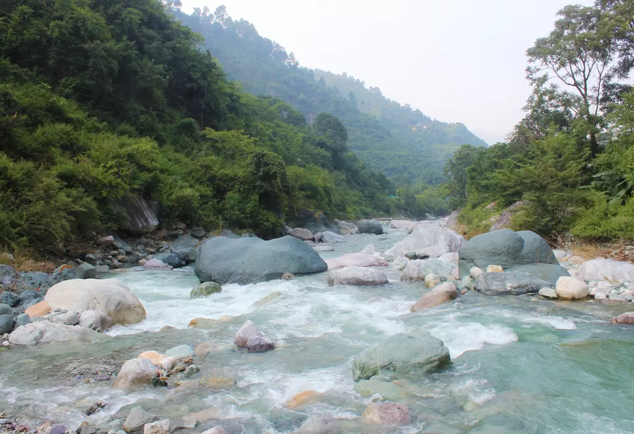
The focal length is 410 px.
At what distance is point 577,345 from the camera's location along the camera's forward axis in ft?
18.1

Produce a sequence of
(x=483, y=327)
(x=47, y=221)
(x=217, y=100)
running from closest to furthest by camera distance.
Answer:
(x=483, y=327) < (x=47, y=221) < (x=217, y=100)

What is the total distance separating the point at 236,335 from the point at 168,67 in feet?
96.1

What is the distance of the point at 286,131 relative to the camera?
49.7 meters

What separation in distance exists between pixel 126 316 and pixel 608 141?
774 inches

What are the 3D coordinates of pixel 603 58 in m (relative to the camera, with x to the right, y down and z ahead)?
(13.45, -7.44, 19.05)

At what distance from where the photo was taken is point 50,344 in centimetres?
566

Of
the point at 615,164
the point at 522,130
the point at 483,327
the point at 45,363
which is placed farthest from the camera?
the point at 522,130

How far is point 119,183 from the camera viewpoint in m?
15.7

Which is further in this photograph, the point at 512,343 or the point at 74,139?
the point at 74,139

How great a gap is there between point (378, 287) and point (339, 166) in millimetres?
49982

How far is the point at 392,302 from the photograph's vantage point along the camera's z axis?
27.1ft

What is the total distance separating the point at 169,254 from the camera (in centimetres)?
1443

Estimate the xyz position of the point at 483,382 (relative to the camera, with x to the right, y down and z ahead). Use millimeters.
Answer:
(1838, 1819, 4469)

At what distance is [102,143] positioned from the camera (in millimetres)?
17297

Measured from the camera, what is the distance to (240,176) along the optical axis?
23.8 metres

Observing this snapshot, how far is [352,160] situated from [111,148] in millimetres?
47456

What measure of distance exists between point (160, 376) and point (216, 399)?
0.90 metres

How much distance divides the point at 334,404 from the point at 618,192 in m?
13.8

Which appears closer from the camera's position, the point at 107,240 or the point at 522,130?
the point at 107,240

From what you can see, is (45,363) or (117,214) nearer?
(45,363)

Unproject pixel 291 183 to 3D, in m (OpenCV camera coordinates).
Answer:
(-1.64, -2.12, 26.09)

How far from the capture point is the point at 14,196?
1128 cm
